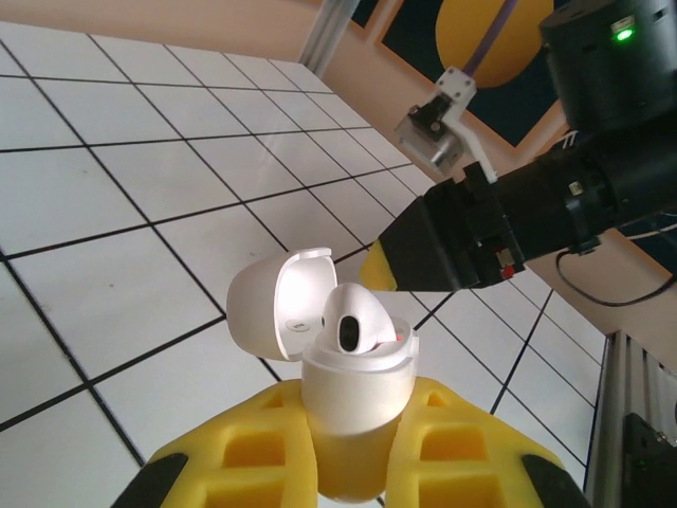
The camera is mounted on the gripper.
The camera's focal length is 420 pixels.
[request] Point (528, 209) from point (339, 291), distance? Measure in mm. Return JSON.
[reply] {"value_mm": 197}
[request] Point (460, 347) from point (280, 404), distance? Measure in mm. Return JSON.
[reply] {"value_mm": 373}
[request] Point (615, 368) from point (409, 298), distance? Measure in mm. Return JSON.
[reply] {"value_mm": 343}
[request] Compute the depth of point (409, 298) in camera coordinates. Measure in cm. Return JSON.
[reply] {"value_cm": 43.7}
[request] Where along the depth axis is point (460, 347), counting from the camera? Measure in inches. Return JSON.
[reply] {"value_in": 16.6}
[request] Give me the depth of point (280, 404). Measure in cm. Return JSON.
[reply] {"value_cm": 8.1}
